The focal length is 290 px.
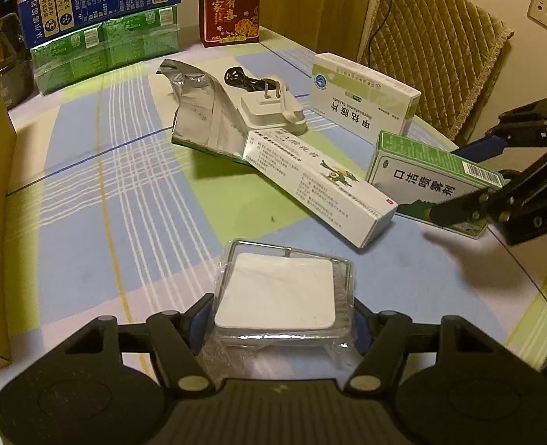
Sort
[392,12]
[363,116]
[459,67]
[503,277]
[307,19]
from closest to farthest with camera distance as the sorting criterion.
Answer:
[503,277]
[363,116]
[459,67]
[392,12]
[307,19]

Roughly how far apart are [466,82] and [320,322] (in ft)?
2.513

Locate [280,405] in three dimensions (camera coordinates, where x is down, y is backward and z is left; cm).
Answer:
(3.8, -5.3, -0.1)

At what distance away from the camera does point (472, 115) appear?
665 mm

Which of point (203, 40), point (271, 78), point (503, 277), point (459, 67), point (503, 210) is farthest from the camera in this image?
point (459, 67)

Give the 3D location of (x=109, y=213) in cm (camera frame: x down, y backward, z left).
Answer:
(-0.8, -21.2, 13.3)

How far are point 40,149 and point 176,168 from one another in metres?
0.202

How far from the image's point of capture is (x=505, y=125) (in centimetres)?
17.5

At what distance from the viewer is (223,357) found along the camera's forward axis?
14.4 centimetres

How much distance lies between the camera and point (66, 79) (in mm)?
354

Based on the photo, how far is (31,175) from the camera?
23.6cm

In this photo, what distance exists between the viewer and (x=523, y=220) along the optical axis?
11.8 centimetres

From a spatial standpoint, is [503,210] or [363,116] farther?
[363,116]

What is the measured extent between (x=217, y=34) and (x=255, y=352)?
50.8cm

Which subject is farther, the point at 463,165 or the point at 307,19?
the point at 307,19

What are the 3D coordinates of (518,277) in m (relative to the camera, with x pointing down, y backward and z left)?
(0.049, -0.194, -0.222)

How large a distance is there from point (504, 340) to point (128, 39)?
2.009ft

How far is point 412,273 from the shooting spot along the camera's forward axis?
0.194 meters

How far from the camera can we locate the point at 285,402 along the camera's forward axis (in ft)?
0.176

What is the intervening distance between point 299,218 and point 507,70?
2.565 feet

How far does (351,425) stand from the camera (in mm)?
45

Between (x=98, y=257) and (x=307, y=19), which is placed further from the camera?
(x=307, y=19)

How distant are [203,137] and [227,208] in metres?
0.060
